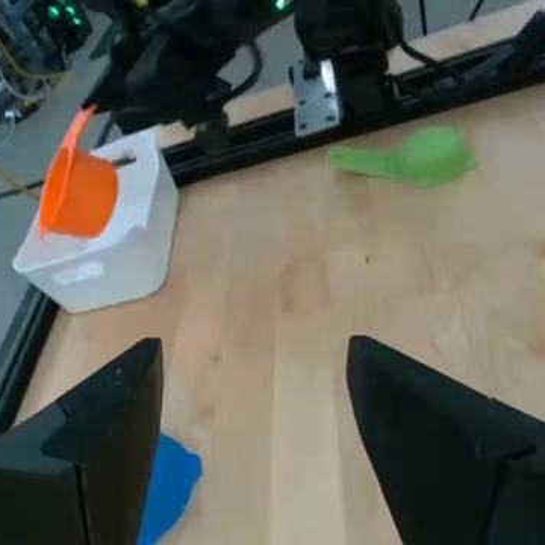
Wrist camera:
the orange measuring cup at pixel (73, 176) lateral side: left
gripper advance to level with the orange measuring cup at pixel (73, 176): 33.3 cm
